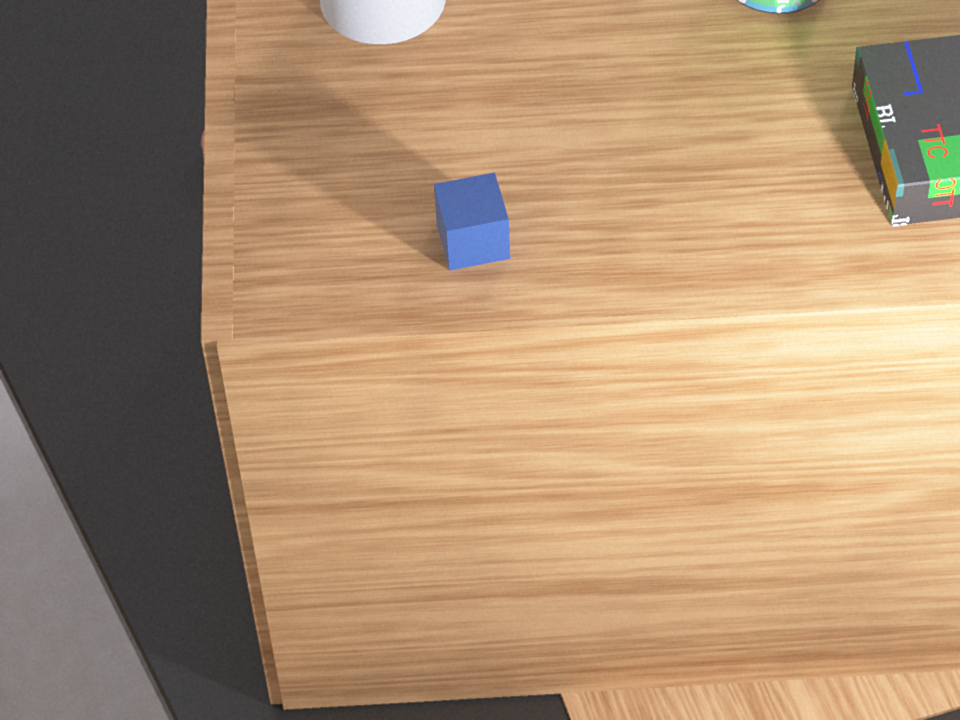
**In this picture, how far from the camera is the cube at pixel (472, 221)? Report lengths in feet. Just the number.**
4

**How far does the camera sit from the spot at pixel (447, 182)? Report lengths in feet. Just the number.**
4

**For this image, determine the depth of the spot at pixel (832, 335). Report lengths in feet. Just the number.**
4

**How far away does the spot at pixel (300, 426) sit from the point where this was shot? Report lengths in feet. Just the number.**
4

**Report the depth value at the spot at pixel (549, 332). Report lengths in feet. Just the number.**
4

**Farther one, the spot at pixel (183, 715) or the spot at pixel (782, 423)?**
spot at pixel (183, 715)

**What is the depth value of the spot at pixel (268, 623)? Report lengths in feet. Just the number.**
4

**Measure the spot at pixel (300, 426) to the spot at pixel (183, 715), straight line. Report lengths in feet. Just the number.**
1

